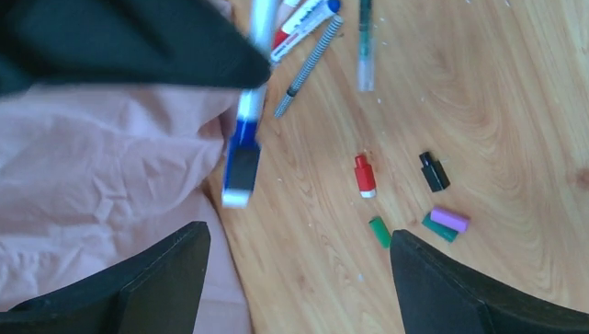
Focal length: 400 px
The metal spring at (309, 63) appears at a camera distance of 15 inches.
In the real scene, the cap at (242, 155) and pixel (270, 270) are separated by 17 inches, point to point.
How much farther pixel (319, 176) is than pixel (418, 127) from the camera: 4 inches.
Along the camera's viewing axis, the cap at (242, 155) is 7 inches out.
